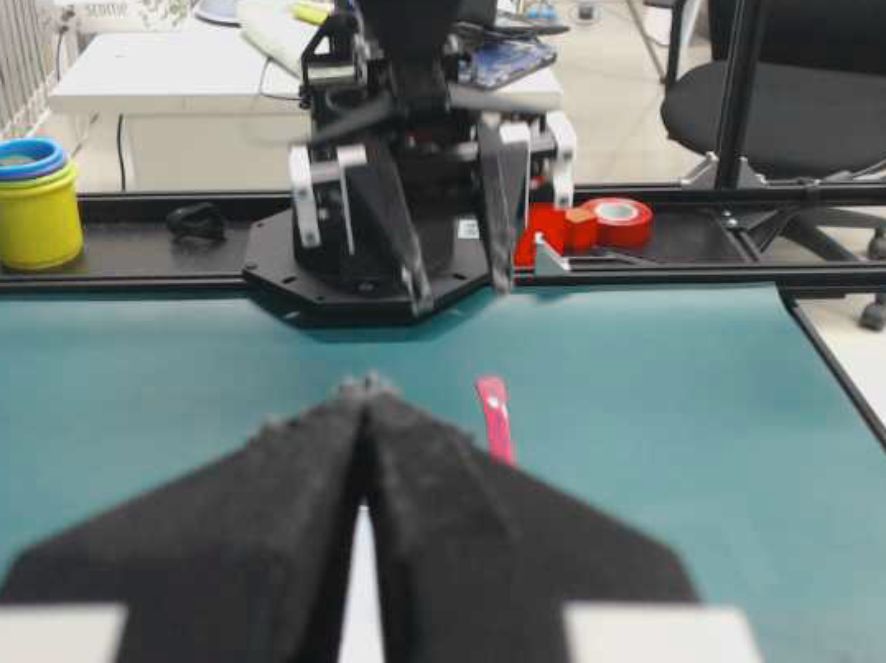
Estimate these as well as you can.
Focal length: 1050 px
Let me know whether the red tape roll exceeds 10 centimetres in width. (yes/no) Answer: No.
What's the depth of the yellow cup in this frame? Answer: 81.7 centimetres.
